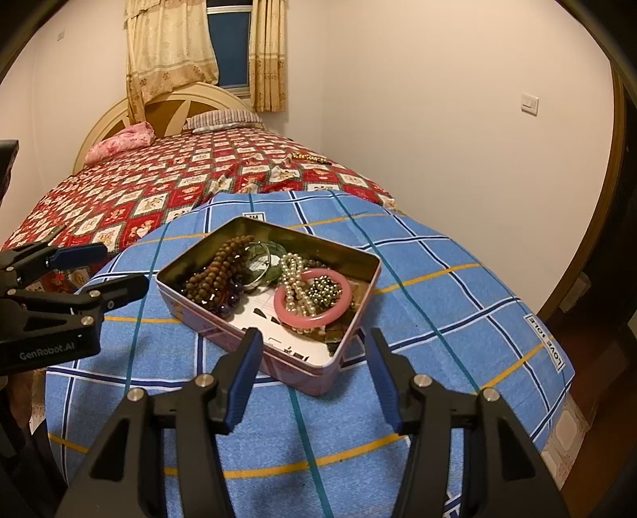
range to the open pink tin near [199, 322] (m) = 0.205
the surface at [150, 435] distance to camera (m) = 0.052
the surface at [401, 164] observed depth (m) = 1.445
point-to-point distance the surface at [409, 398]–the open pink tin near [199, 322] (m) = 0.191
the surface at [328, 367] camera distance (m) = 0.157
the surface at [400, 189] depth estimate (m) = 1.526
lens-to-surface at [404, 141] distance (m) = 1.346
